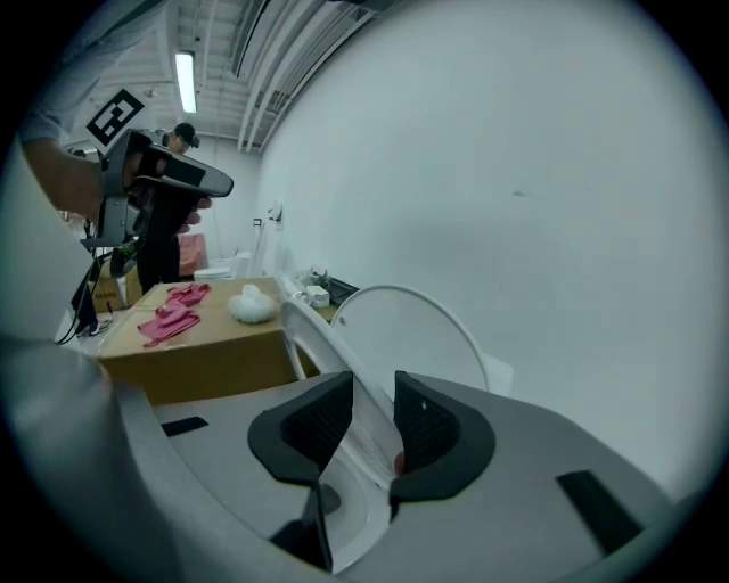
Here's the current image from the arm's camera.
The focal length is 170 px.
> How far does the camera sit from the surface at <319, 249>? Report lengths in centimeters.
about 85.7 cm
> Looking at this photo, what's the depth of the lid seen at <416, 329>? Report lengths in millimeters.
about 234 mm
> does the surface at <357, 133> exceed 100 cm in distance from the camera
nope
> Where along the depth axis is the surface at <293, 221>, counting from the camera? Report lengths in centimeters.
about 113.2 cm
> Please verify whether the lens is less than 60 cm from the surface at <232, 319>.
yep
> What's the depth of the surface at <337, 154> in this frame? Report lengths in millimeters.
about 710 mm
